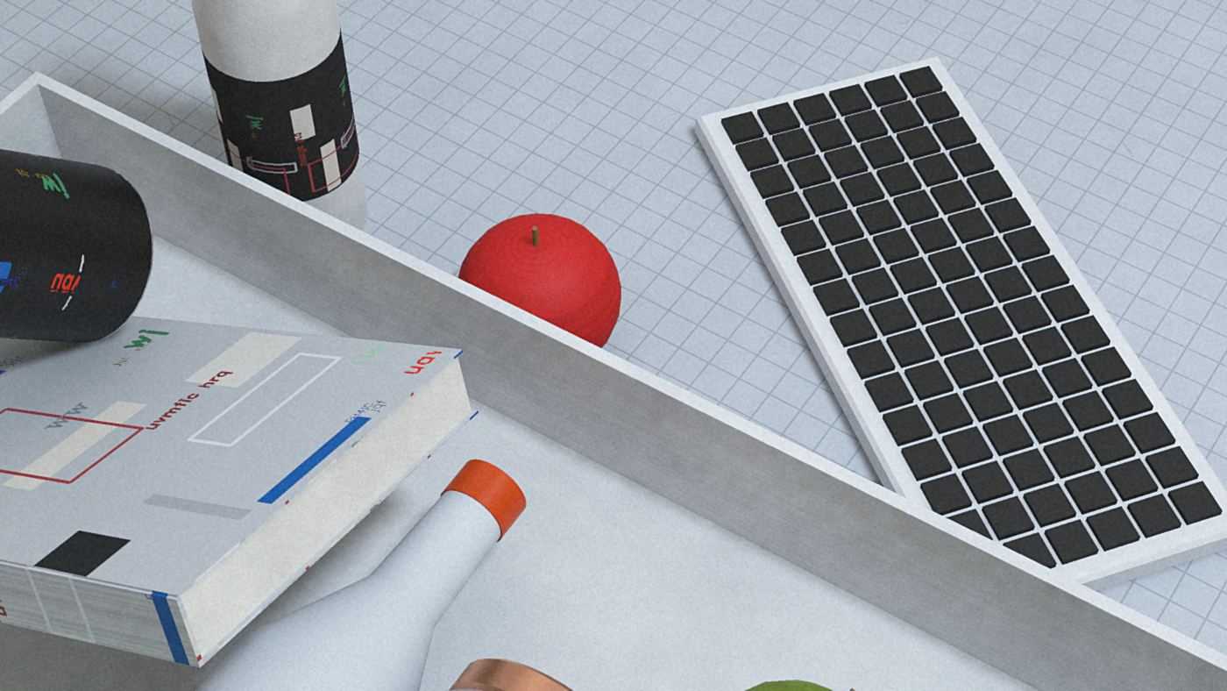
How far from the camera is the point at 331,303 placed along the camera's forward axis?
85.9 centimetres

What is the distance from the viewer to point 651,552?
0.796 m

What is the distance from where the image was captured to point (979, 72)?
3.211 ft

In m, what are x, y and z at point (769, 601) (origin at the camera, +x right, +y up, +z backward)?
(0.063, -0.104, -0.781)

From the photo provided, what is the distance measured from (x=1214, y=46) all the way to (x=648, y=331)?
1.142 ft

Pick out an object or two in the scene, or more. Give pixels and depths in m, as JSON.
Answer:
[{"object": "keyboard", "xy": [963, 327], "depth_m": 0.852}]

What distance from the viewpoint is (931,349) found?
2.770 feet

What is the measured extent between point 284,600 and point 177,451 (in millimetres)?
112

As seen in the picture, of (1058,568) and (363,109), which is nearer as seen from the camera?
(1058,568)

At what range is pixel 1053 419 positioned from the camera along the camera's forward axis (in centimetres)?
82.0

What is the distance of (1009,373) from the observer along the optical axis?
2.751 feet

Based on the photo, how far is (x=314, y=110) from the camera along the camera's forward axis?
0.834 meters

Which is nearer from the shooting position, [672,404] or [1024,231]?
[672,404]

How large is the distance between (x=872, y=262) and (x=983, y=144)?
0.324 feet

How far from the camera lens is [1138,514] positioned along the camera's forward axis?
2.590 feet

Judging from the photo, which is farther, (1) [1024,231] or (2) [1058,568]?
(1) [1024,231]

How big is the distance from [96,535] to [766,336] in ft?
1.104

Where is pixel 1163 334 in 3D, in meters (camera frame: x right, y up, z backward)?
(0.249, 0.005, -0.871)
